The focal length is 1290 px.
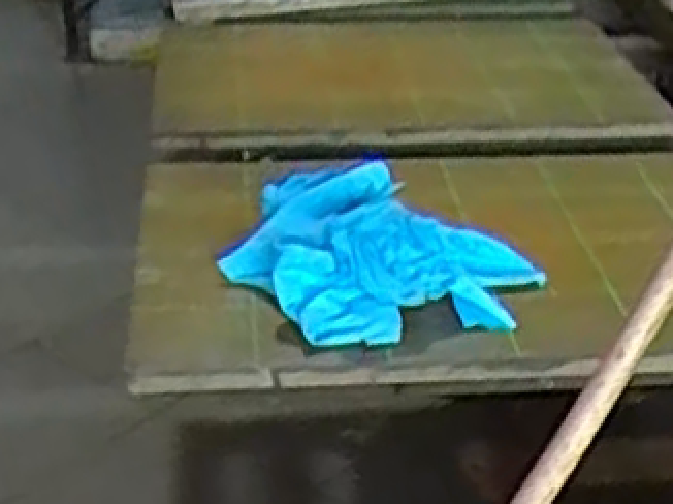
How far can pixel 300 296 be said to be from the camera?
39.98 inches

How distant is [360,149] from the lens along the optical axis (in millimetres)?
1341

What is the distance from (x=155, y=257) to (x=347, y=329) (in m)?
0.22

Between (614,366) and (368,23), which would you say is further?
(368,23)

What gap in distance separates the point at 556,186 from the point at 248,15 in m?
0.69

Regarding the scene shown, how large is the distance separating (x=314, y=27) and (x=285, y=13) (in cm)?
5.0

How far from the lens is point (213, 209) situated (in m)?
1.24

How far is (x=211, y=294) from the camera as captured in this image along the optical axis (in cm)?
106.1

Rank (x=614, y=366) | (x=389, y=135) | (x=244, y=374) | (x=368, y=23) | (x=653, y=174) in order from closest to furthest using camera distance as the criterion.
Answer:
1. (x=614, y=366)
2. (x=244, y=374)
3. (x=653, y=174)
4. (x=389, y=135)
5. (x=368, y=23)

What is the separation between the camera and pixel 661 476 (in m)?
1.90

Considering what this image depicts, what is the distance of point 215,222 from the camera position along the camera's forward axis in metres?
1.23

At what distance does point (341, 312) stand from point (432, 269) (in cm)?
8.0

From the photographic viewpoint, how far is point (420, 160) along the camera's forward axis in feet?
4.15

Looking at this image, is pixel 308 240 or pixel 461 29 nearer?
pixel 308 240

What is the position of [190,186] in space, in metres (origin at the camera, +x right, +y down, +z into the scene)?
(-0.143, -0.064, 1.275)

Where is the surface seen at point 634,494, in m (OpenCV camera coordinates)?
(0.447, 0.364, 1.908)

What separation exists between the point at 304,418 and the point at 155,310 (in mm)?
1235

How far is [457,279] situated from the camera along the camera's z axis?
1.03 m

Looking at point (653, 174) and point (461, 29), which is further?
point (461, 29)

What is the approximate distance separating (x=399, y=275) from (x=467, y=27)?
2.677 ft

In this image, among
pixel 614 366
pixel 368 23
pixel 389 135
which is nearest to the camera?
pixel 614 366

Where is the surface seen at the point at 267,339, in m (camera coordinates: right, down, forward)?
(-0.055, 0.070, 1.030)

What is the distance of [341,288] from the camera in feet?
3.31
